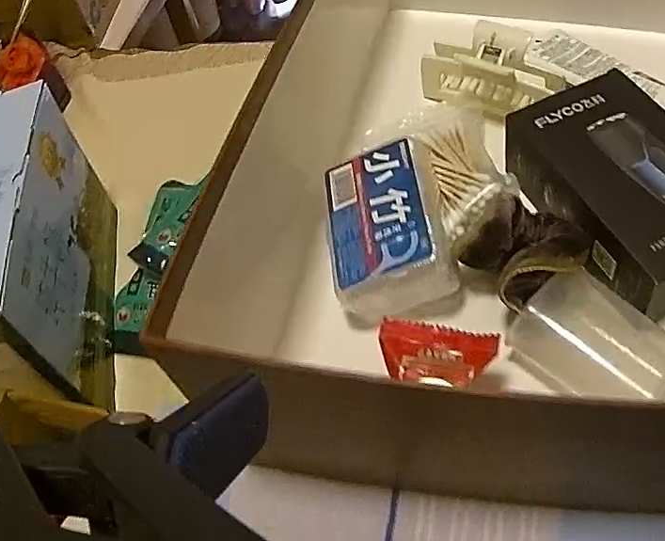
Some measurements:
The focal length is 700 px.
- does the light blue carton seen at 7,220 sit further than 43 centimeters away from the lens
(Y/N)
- Y
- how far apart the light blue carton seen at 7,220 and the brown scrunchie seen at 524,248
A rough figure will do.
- 43 centimeters
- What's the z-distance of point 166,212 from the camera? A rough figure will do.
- 75 centimeters
